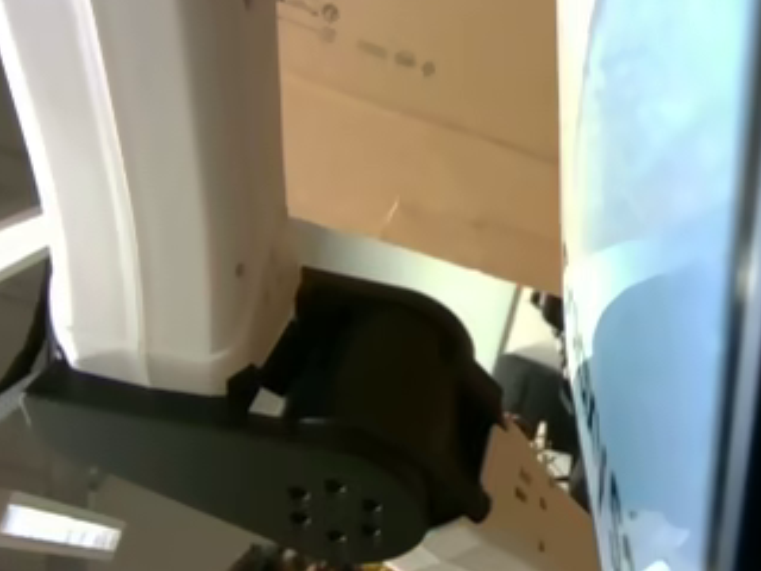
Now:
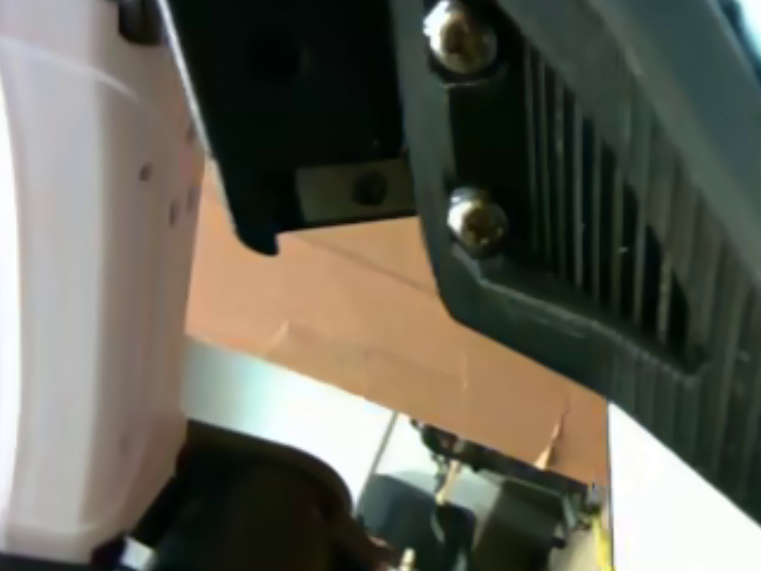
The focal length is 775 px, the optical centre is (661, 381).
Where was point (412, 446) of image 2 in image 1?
[535, 324]
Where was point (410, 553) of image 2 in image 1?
[542, 425]
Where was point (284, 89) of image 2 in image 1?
out of view
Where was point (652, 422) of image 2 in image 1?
moved
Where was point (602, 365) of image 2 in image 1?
moved
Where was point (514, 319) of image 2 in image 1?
moved
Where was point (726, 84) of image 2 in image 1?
out of view
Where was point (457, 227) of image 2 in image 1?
moved
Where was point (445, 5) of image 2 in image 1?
out of view
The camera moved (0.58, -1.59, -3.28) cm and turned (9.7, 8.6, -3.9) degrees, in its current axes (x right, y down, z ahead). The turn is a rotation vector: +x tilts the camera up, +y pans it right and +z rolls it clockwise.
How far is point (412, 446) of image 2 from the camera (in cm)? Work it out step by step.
In image 1: (535, 324)
Lens distortion: small
Without the rotation = (535, 324) rotated by (-9.7, -8.6, 3.9) degrees = (411, 443)
Parallax in y = 443 - 446 = -3 px, too small to triangulate
Depth ≈ 345.3 cm
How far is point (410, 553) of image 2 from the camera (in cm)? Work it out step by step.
In image 1: (542, 425)
Lens distortion: small
Without the rotation = (542, 425) rotated by (-9.7, -8.6, 3.9) degrees = (407, 550)
Parallax in x = 407 - 410 = -3 px, too small to triangulate
Depth ≈ 341.0 cm
